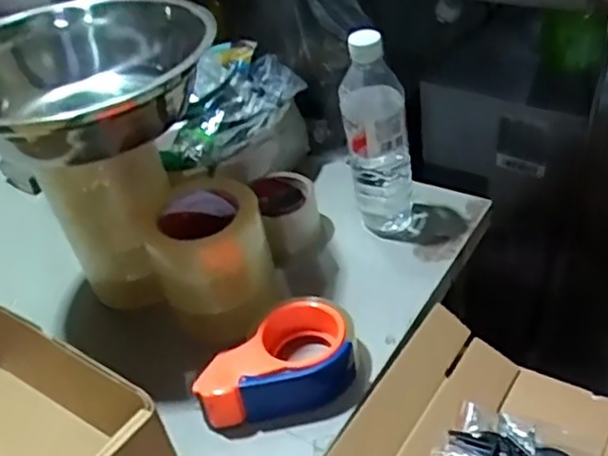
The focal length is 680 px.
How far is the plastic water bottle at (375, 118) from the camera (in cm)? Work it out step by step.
Endpoints: (362, 28), (390, 232)
Real size ≈ 22.3 cm
Size in pixels = √((390 − 362)² + (232 − 28)²) = 206 px
Distance = focal length × real size ÷ size in pixels = 680 × 22.3 ÷ 206 = 73.6 cm
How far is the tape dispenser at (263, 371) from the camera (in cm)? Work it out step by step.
Endpoints: (197, 399), (353, 326)
Real size ≈ 15.8 cm
Size in pixels = √((353 − 197)² + (399 − 326)²) = 172 px
Distance = focal length × real size ÷ size in pixels = 680 × 15.8 ÷ 172 = 62.5 cm
